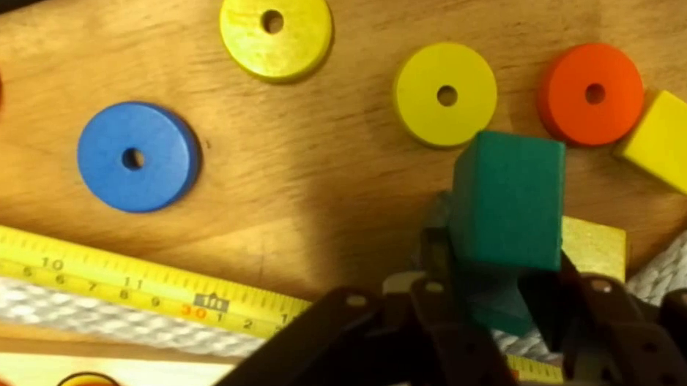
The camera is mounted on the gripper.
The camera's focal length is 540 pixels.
Q1. Locate a blue disc and estimate the distance from the camera (millimetres).
A1. (138, 156), 193 millimetres

Q2. How far is pixel (178, 227) from me, looking through this camera? Tell me briefly.
A2. Maybe 199 millimetres.

Q3. Give the pixel coordinates of a dark green block.
A3. (508, 201)

Q4. What's the camera depth reading for the orange disc at (591, 95)? Tell me briefly.
A4. Close to 186 millimetres.

Q5. How far is pixel (593, 130) from where the picture was taken? Tell me briefly.
A5. Pixel (593, 130) sits about 183 millimetres away.

